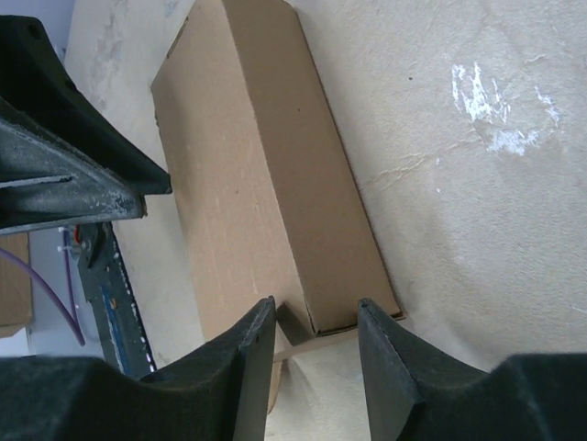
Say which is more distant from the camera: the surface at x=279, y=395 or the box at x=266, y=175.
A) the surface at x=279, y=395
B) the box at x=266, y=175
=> A) the surface at x=279, y=395
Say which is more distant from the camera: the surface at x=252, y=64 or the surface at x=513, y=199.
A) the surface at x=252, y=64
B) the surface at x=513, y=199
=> A) the surface at x=252, y=64
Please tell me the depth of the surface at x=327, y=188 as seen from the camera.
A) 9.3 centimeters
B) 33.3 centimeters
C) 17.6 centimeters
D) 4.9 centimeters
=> C) 17.6 centimeters
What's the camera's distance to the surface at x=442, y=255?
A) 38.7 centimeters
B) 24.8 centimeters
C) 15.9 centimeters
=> C) 15.9 centimeters
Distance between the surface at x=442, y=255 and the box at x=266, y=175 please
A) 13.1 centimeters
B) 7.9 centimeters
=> B) 7.9 centimeters
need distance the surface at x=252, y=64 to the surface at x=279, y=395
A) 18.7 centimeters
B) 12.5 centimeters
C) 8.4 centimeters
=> A) 18.7 centimeters
